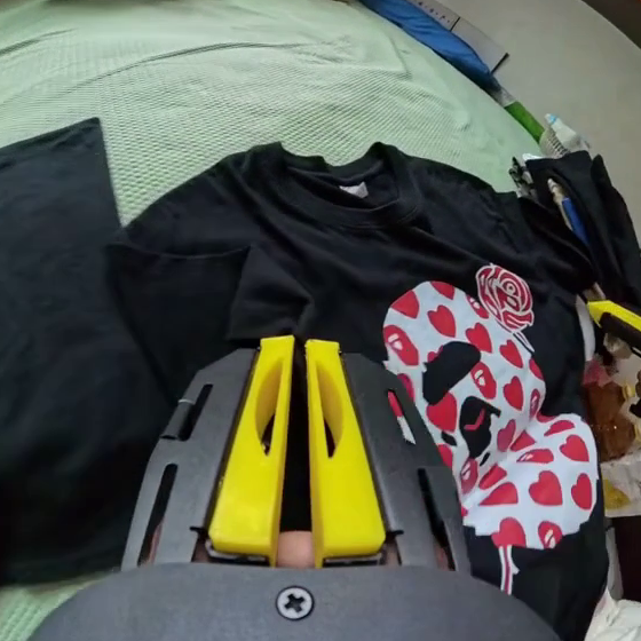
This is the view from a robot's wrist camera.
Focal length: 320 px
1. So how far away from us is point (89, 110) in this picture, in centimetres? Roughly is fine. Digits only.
26
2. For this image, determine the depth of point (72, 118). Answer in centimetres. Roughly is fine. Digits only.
25
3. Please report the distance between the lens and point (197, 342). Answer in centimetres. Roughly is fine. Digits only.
21
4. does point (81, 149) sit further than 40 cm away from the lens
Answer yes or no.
No
